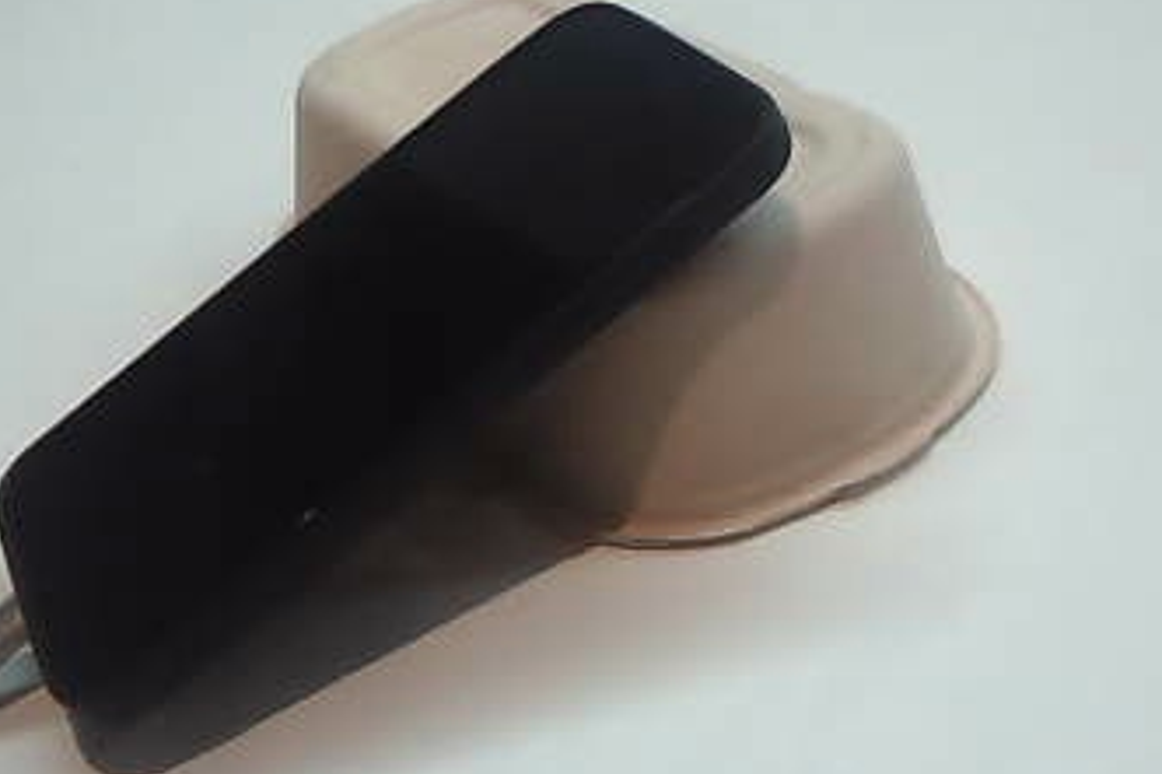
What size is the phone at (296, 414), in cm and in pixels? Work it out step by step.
True size ~ 16.3 cm
Edge pixels: (40, 662), (683, 42)
Apparent size = sqrt((683 - 40)**2 + (662 - 42)**2) = 893 px
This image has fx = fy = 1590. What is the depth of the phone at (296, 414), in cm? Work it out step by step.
Depth = focal length * true size / apparent size = 1590 * 16.3 / 893 = 29.0 cm
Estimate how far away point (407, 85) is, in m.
0.369
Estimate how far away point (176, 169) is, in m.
0.465
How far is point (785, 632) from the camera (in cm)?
28.0
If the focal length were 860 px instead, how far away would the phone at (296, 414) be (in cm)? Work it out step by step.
Depth = focal length * true size / apparent size = 860 * 16.3 / 893 = 15.7 cm
